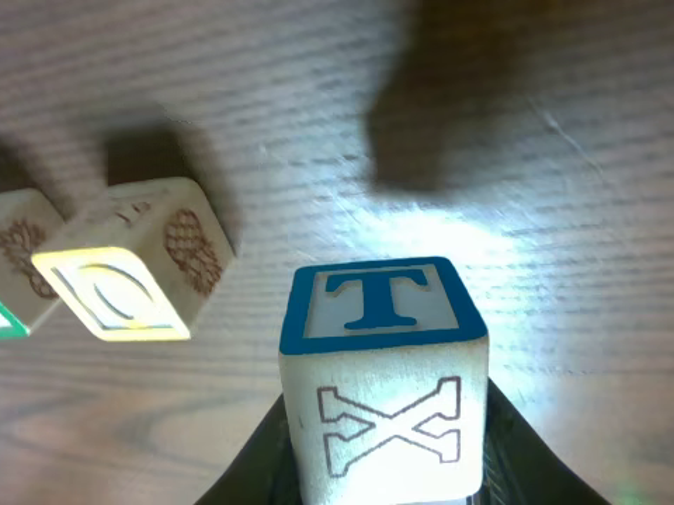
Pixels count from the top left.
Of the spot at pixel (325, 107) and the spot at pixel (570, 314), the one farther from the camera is the spot at pixel (570, 314).
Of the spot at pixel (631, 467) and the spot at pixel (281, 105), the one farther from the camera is the spot at pixel (631, 467).
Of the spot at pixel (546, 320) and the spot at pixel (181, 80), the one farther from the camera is the spot at pixel (546, 320).
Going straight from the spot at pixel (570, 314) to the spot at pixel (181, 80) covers 12 centimetres.
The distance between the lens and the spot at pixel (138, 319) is 12 centimetres.
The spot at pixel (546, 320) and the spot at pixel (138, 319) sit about 11 centimetres from each other.
